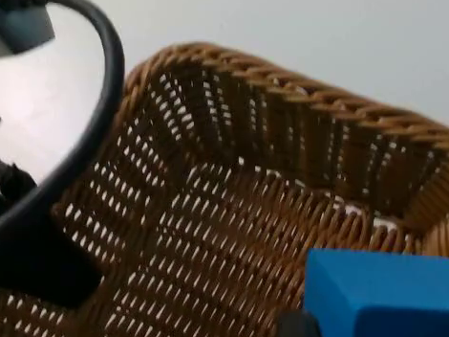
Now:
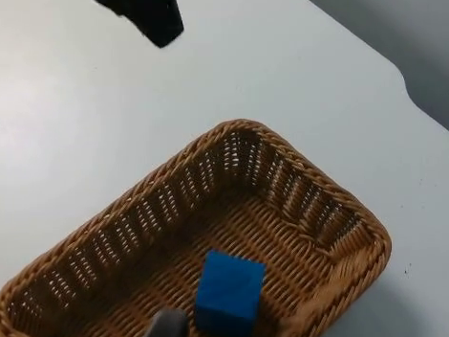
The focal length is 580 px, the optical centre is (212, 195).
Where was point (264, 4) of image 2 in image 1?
out of view
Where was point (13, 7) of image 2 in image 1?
out of view
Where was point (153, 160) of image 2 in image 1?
hidden
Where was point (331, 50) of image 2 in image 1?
out of view
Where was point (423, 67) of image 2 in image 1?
out of view
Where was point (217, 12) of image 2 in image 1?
out of view
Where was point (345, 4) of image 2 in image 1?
out of view
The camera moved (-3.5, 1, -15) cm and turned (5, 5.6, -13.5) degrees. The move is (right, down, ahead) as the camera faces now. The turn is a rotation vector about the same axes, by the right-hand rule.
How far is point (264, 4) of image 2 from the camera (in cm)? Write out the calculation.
In image 1: out of view, so can't triangulate
Depth by eye: about 73.3 cm
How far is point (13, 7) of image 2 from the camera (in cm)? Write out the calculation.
In image 1: out of view, so can't triangulate
Depth by eye: about 70.1 cm
